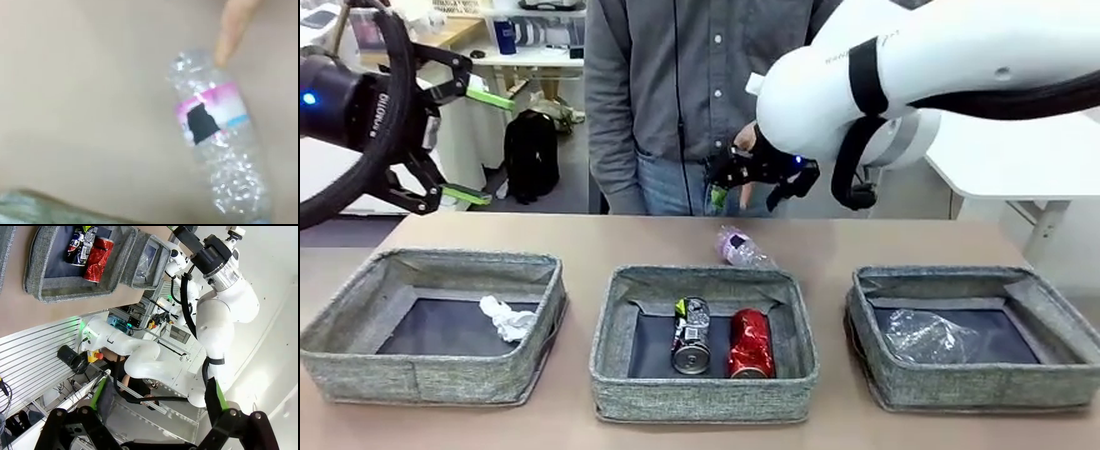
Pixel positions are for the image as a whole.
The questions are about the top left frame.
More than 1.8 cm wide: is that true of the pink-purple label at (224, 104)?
yep

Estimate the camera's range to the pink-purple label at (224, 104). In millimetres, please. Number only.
244

